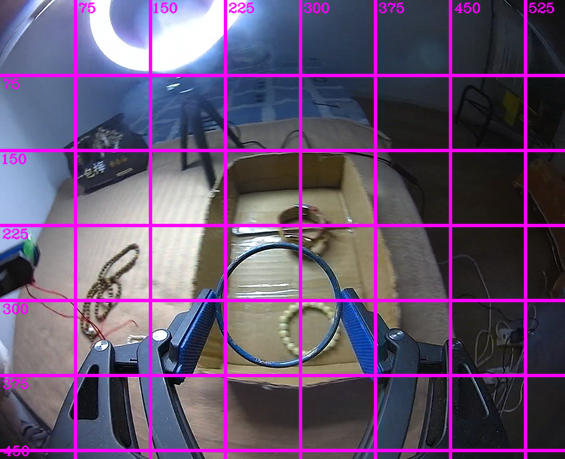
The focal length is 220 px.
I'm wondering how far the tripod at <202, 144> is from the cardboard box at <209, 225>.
It comes to 6.3 in.
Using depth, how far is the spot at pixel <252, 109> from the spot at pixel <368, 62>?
roughly 45.8 in
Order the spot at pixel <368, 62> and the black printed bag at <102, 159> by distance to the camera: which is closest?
The black printed bag at <102, 159> is closer to the camera.
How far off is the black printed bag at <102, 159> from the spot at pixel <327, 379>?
23.2 in or so.
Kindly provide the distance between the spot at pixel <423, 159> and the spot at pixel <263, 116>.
The distance is about 32.6 in.
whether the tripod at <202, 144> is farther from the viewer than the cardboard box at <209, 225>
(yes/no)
Yes
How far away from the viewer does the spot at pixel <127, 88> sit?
About 28.1 in.
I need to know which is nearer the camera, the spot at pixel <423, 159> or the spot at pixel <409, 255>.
The spot at pixel <409, 255> is in front.
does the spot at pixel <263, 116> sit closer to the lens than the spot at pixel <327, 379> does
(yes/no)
No
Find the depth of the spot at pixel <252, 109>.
Depth: 22.1 in.
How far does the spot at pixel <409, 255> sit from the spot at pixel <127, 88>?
It's about 51.6 in.
